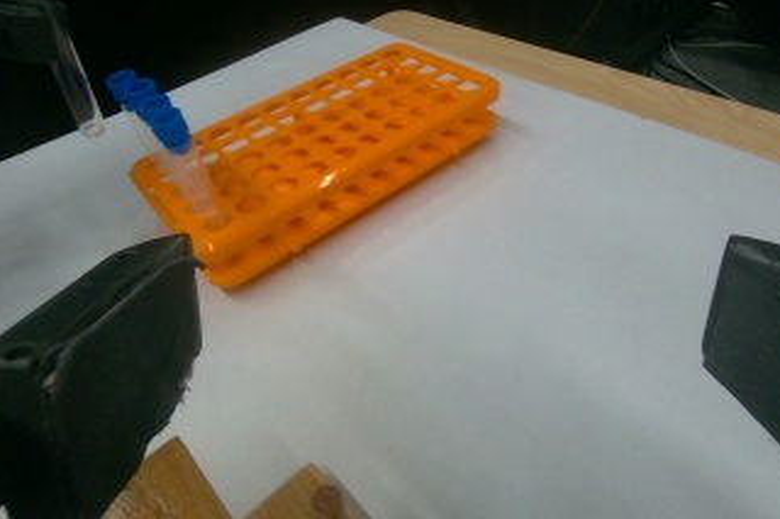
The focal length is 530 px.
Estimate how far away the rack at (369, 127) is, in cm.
36.0
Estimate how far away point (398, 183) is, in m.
0.359
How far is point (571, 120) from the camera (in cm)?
41.8
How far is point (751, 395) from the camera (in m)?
0.078
